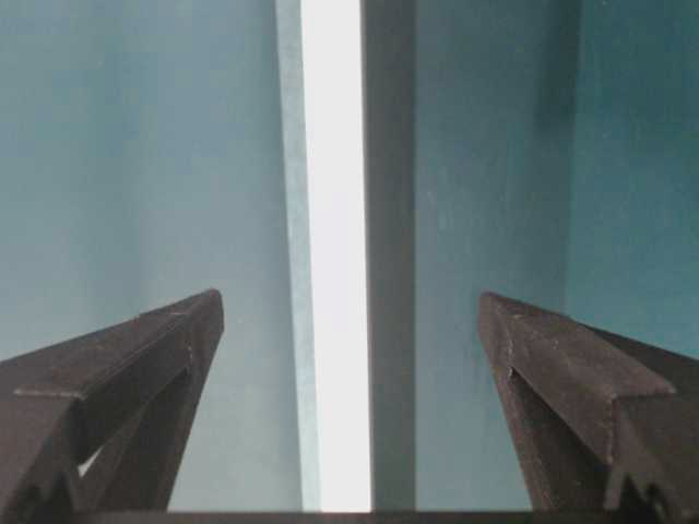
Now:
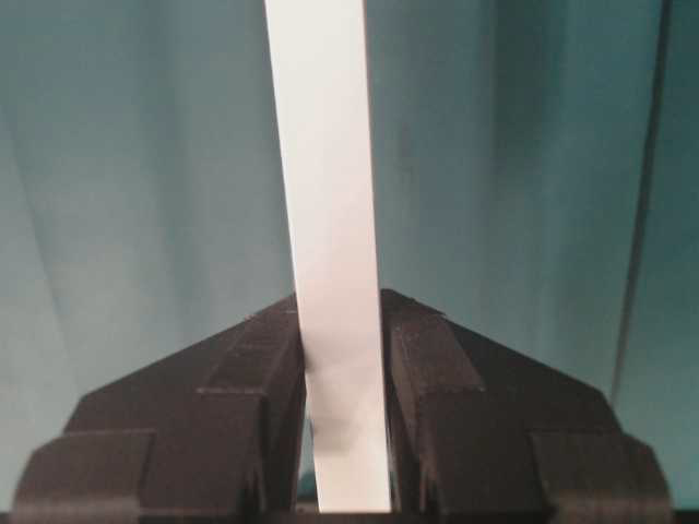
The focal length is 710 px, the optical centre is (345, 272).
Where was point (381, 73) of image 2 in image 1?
[449, 221]
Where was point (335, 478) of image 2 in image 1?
moved
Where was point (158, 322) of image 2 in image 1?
out of view
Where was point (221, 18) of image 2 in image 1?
[208, 133]
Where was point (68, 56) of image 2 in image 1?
out of view
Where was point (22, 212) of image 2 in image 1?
out of view
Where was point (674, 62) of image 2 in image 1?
out of view
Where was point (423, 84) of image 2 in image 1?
[513, 239]
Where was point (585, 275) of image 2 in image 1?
out of view
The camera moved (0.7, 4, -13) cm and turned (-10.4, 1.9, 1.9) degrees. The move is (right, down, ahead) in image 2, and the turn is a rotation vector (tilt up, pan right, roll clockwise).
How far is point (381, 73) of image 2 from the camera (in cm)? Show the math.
Same point in image 1: (449, 221)
Lens distortion: small
With the camera's turn undone = (449, 221) rotated by (10.4, -1.9, -1.9) degrees = (424, 86)
Shift in x = 424 - 381 = 43 px
Pixels from centre = 424 - 345 = 79 px
Depth = (focal length × move right - pixels from centre × move ahead) / shift = (710 × 0.7 - 79 × (-13)) / 43 = (497 - (-1027)) / 43 = 1524 / 43 = 35.4 cm
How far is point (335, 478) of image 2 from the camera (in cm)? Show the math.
Same point in image 1: it moved, so can't triangulate
Depth ≈ 13.7 cm
